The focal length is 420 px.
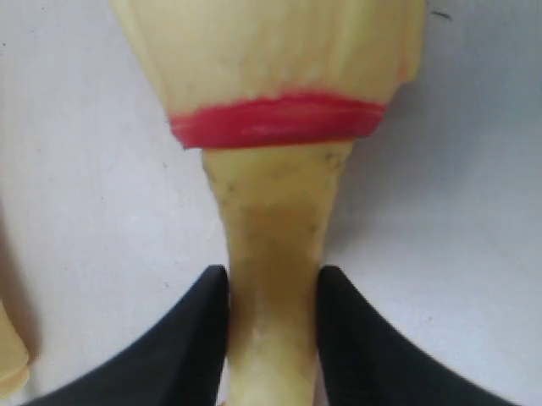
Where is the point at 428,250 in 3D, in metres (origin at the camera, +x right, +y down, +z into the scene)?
(0.051, 0.022, 0.135)

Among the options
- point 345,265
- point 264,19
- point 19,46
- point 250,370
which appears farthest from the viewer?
point 19,46

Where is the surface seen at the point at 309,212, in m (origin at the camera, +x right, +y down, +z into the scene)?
(0.009, 0.007, 0.095)

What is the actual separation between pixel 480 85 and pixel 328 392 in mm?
96

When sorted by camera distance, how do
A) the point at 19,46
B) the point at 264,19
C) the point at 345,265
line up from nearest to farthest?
the point at 264,19 < the point at 345,265 < the point at 19,46

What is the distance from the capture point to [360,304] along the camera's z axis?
0.093 meters

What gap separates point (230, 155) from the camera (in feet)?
0.290

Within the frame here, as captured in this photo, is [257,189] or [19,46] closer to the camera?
[257,189]

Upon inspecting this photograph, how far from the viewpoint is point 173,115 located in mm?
90

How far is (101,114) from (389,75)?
12.5 centimetres

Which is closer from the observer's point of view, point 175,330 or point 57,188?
point 175,330

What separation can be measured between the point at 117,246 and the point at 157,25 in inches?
4.58

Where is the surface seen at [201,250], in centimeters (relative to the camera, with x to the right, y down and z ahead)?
(-2.7, 2.6, 16.2)

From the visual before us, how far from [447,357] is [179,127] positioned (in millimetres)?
113

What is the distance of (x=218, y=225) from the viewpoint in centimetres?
15.9

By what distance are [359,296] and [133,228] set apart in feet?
0.351

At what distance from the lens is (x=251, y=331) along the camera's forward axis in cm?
10.4

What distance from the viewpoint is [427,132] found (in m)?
0.131

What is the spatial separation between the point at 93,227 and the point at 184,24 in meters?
0.125

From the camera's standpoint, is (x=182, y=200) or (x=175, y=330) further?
(x=182, y=200)

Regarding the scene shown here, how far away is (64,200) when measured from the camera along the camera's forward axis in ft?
0.594

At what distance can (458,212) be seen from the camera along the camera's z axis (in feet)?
0.429

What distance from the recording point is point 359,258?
5.60 inches
